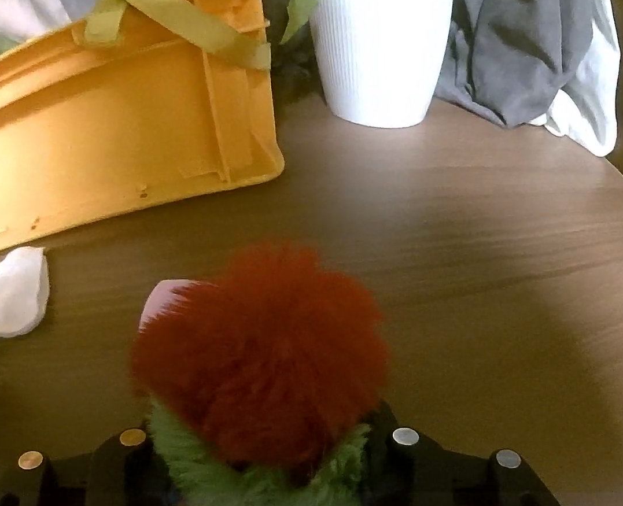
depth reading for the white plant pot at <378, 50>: 10.1 inches
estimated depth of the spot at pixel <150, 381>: 2.9 inches
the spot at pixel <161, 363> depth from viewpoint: 3.0 inches
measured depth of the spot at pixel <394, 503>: 2.5 inches
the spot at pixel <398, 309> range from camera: 6.9 inches
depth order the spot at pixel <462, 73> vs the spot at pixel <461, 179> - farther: the spot at pixel <462, 73>
